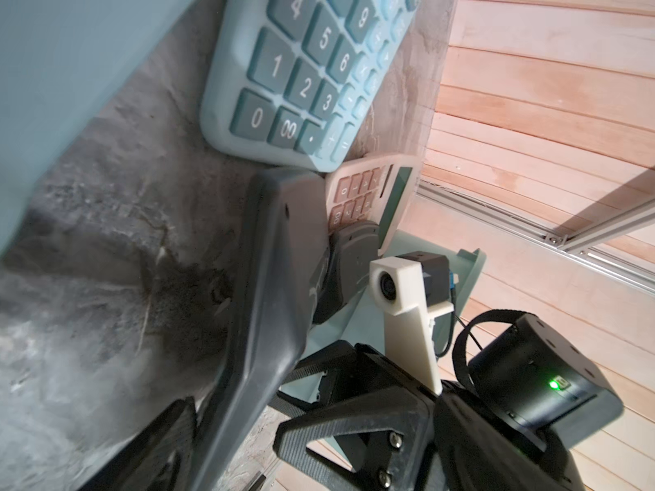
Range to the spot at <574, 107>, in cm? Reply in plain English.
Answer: Measured from the camera, the spot at <574, 107> is 41.2 centimeters away.
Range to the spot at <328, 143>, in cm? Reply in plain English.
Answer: Measured from the camera, the spot at <328, 143> is 14.9 centimeters away.
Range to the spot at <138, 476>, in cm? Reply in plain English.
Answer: Measured from the camera, the spot at <138, 476> is 6.1 centimeters away.
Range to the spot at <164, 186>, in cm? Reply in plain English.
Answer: Measured from the camera, the spot at <164, 186> is 9.4 centimeters away.
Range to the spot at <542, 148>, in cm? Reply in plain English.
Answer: Measured from the camera, the spot at <542, 148> is 50.1 centimeters away.
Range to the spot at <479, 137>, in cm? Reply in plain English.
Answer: Measured from the camera, the spot at <479, 137> is 54.5 centimeters away.
